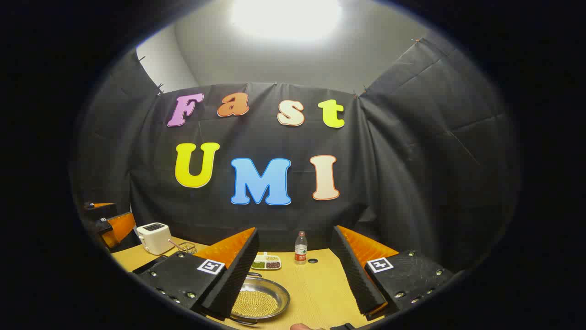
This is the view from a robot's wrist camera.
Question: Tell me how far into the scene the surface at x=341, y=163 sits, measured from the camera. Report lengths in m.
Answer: Approx. 0.889m.

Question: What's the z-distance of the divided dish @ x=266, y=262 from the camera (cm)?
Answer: Approx. 59.6cm.

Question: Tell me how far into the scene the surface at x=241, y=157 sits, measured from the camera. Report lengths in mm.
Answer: Approx. 831mm.

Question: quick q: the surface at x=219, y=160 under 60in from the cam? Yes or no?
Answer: Yes.

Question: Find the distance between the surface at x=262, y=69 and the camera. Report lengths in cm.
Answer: Approx. 179.9cm.

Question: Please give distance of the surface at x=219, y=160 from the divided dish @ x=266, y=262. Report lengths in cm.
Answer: Approx. 71.4cm.

